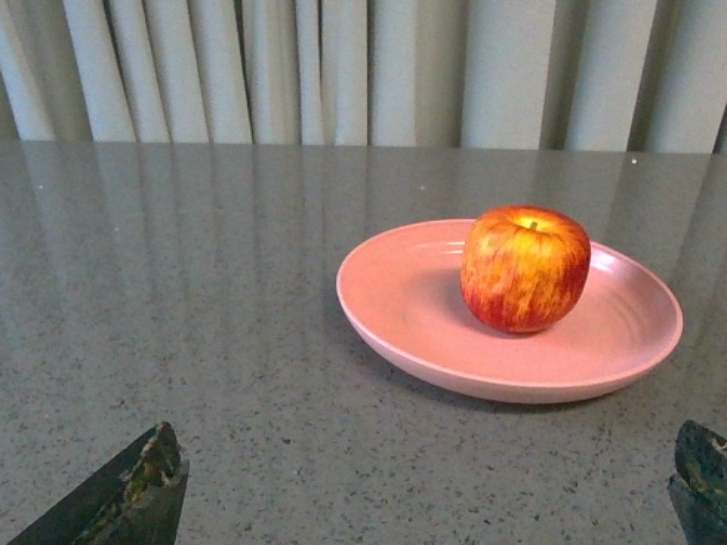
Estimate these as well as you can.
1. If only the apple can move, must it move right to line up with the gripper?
Nope
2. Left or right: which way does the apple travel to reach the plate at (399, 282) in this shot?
left
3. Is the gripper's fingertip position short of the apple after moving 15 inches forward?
Nope
